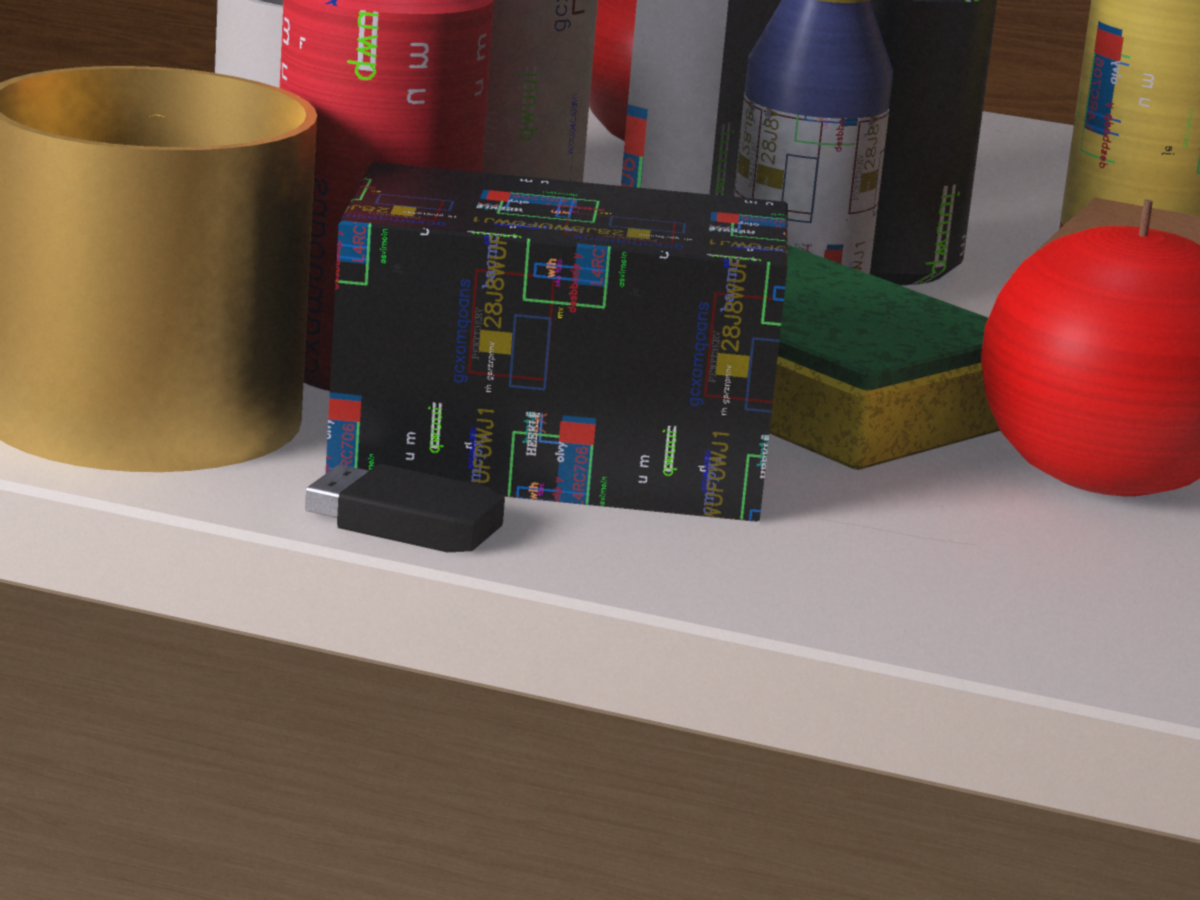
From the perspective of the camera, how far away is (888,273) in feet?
3.393

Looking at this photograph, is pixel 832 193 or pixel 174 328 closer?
pixel 174 328

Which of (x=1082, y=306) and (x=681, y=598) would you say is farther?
(x=1082, y=306)

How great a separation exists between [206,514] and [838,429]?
7.44 inches

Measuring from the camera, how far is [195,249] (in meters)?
0.799

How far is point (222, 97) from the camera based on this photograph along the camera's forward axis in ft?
2.850

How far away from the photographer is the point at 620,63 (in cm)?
114.7

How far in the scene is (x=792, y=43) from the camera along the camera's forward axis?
3.154 ft

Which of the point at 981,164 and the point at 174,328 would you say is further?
the point at 981,164

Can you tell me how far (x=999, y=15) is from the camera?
4.163 meters

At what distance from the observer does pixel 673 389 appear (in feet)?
2.652

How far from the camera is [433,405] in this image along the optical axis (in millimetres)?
814

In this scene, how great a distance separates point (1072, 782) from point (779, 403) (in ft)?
0.617

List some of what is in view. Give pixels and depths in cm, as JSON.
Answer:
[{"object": "box", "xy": [559, 338], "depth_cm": 80.5}, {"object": "mug", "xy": [153, 266], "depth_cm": 79.8}]

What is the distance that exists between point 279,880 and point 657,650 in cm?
176.0

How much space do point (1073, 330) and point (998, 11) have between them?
11.193 ft

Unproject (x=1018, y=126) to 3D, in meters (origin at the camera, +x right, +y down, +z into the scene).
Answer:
(0.179, -0.138, 1.278)

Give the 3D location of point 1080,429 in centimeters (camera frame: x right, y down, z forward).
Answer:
(13.3, -0.6, 83.0)
